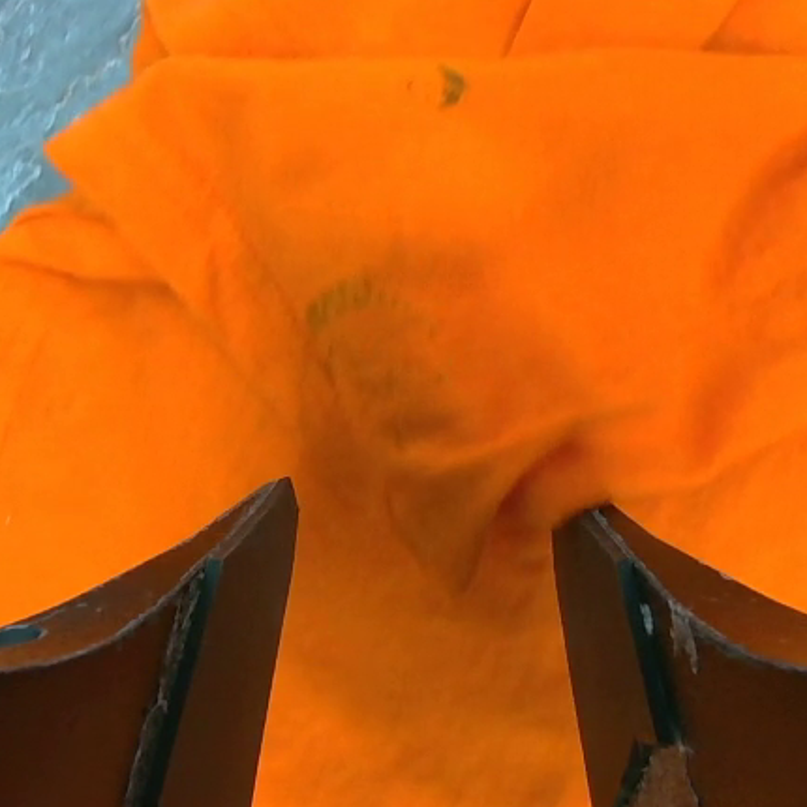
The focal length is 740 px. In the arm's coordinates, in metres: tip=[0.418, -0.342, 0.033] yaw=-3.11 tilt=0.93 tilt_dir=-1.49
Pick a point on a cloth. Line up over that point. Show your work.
Cloth: at (475, 244)
Spot straight below the gripper: (420, 498)
Offset right in the picture ≈ 0.012 m
Offset up in the picture ≈ 0.047 m
Picture right, in the arm's axes = (cos(yaw), sin(yaw)) = (cos(-3.11), sin(-3.11)) = (-1.000, -0.032)
Picture up, in the arm's axes = (-sin(yaw), cos(yaw)) = (0.032, -1.000)
Move = offset right * picture right + offset up * picture up = 0.012 * (-1.000, -0.032) + 0.047 * (0.032, -1.000) = (-0.010, -0.047) m
Target = tip + move = (0.418, -0.342) + (-0.010, -0.047) = (0.408, -0.389) m
Distance to move = sqrt((-0.010)^2 + (-0.047)^2) = 0.048 m
Lined up to begin with (within 0.02 m)? 0.048 >= 0.02, so no
